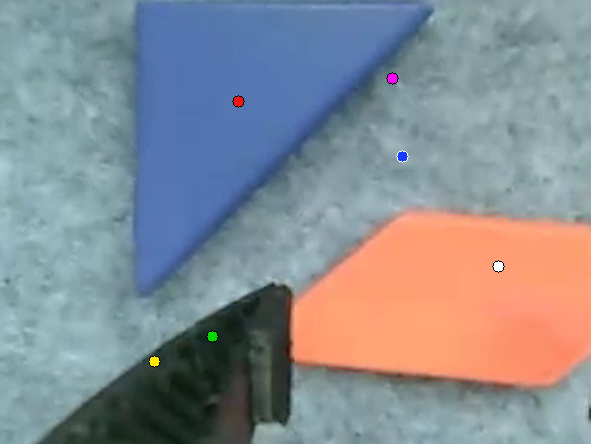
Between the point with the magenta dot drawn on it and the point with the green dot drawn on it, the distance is 5.5 centimetres.
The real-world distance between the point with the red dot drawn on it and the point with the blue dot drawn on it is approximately 2.9 centimetres.
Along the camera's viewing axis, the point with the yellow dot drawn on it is 10.4 centimetres out.
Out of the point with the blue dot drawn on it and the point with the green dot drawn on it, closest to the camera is the point with the green dot drawn on it.
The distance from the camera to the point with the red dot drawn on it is 13.3 centimetres.
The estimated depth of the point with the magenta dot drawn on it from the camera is 14.0 centimetres.
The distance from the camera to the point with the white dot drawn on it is 13.2 centimetres.
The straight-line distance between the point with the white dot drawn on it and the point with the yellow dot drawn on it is 5.6 centimetres.
